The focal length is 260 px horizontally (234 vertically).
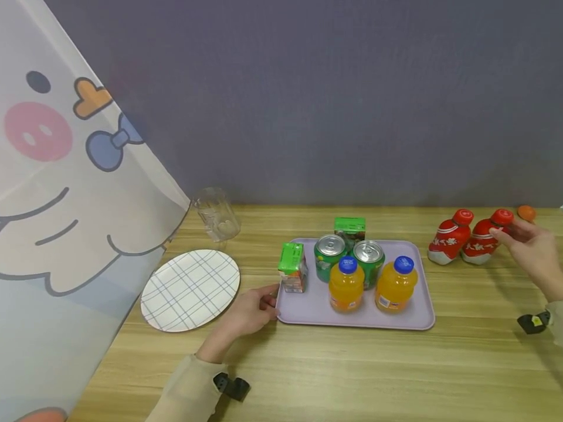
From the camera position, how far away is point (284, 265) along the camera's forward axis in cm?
48.4

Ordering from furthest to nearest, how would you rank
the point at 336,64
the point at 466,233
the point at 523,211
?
the point at 523,211 > the point at 466,233 > the point at 336,64

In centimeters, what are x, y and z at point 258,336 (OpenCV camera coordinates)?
(-4.1, 25.9, 50.1)

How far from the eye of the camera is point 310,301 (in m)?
0.530

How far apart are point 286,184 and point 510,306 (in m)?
0.544

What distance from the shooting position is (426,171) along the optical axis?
551 millimetres

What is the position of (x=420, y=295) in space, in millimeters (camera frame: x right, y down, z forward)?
(275, 186, 490)

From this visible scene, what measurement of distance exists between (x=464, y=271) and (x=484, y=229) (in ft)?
0.403

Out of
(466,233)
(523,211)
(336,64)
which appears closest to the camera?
(336,64)

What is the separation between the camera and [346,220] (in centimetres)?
52.9

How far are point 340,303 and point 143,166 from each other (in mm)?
507

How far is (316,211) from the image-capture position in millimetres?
706

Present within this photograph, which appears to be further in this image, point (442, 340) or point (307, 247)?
point (307, 247)

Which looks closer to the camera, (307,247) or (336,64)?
(336,64)

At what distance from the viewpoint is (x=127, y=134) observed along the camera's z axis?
0.566 metres

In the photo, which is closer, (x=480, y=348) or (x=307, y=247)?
(x=480, y=348)

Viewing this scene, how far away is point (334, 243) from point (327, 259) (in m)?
0.038

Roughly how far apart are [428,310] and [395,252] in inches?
5.58

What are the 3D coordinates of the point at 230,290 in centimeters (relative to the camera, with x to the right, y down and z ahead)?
(-10.5, 18.5, 57.4)

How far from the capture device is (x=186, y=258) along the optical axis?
0.649 meters

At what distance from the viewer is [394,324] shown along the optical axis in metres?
0.466

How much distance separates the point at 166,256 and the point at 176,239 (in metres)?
0.059

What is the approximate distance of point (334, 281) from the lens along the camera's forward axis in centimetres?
44.2
